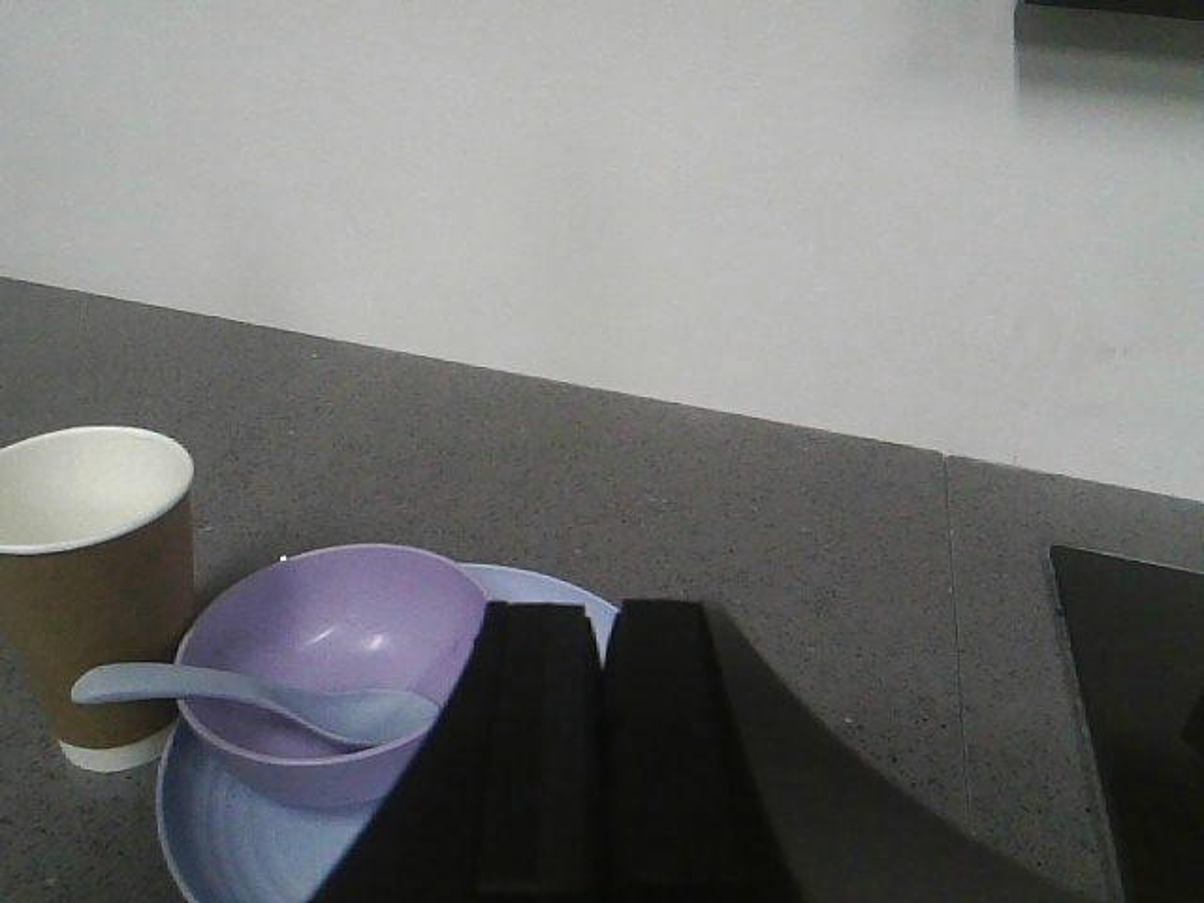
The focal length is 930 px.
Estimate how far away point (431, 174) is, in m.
0.715
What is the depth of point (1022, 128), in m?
0.589
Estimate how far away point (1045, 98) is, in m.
0.579
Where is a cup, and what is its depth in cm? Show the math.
Position in the image: (95, 497)
Edge pixels: (97, 426), (97, 770)
Span in the image = 770 − 426 = 344 px
Physical span ≈ 14.9 cm
Depth = focal length × physical span ÷ span in the image = 930 × 14.9 ÷ 344 = 40.3 cm
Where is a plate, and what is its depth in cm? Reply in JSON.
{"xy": [236, 847], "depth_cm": 36.7}
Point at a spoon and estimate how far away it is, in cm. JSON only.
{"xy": [345, 715], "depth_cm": 42.6}
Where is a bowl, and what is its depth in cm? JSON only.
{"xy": [345, 616], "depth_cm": 45.8}
